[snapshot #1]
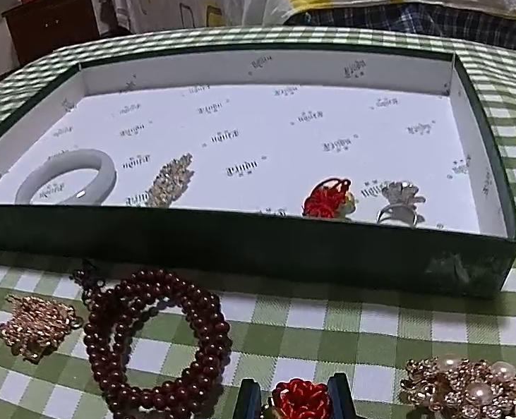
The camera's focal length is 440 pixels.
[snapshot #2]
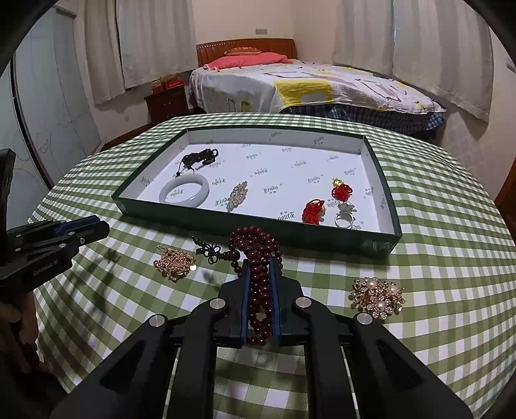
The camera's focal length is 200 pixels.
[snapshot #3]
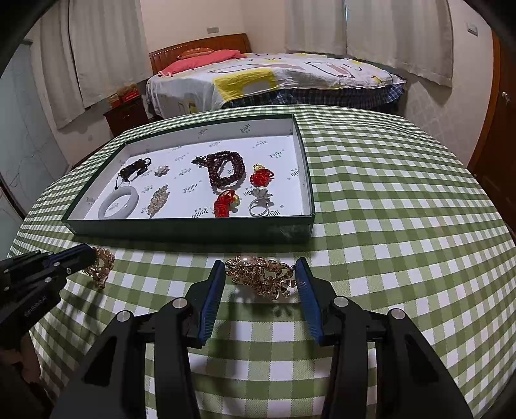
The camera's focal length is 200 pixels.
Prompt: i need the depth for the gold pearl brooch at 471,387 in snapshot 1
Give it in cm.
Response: 11.3

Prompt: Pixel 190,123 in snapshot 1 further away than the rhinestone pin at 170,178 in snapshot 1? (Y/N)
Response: Y

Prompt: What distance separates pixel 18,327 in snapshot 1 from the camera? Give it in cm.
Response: 17.2

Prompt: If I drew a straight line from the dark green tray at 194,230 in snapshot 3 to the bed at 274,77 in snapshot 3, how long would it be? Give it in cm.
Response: 61.9

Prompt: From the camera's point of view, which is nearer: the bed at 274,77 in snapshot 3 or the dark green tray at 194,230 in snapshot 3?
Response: dark green tray

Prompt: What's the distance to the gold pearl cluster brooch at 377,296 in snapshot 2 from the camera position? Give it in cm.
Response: 12.3

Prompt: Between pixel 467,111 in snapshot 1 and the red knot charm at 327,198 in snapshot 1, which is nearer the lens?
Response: red knot charm at 327,198 in snapshot 1

